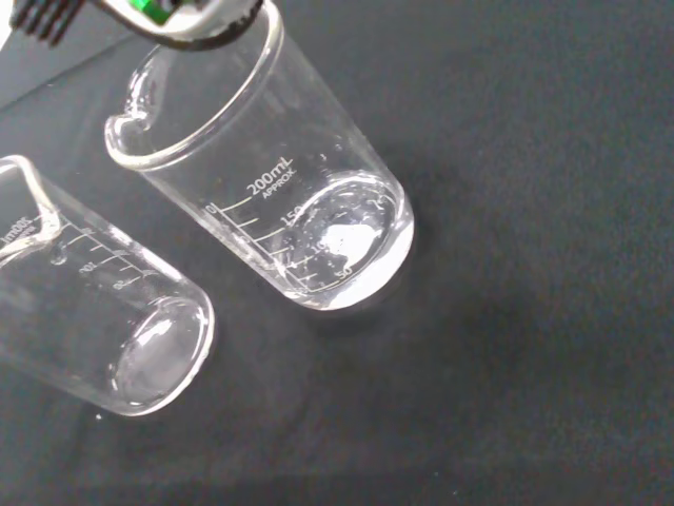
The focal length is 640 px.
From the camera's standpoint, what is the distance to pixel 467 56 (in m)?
0.285

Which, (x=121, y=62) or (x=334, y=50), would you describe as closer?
(x=334, y=50)

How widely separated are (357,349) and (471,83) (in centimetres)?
12.5

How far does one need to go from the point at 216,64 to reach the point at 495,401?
0.465 feet

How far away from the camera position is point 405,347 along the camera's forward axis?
8.71 inches

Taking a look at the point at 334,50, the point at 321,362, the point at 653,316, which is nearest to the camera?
the point at 653,316

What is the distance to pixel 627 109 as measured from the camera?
0.743 ft

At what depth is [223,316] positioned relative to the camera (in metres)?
0.278

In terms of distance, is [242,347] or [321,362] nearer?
[321,362]

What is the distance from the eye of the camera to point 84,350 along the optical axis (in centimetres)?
25.7

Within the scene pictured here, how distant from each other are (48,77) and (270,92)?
450 millimetres

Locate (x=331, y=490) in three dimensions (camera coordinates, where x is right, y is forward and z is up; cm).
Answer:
(-0.3, 20.7, -7.6)

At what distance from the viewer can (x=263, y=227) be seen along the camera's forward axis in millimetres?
204

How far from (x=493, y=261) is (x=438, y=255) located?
0.85 inches

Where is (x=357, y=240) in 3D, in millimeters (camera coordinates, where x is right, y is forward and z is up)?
(6, 222, 5)

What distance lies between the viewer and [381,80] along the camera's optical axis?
0.308m

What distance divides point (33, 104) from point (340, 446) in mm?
450

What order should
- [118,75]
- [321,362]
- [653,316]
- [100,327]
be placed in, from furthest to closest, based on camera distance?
[118,75], [100,327], [321,362], [653,316]

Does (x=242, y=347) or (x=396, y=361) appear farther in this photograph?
(x=242, y=347)

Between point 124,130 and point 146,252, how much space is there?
0.220ft

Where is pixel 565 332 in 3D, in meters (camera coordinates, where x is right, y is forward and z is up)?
(0.068, 0.195, -0.024)

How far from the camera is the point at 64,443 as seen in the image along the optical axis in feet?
0.947

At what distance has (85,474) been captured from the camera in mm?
270
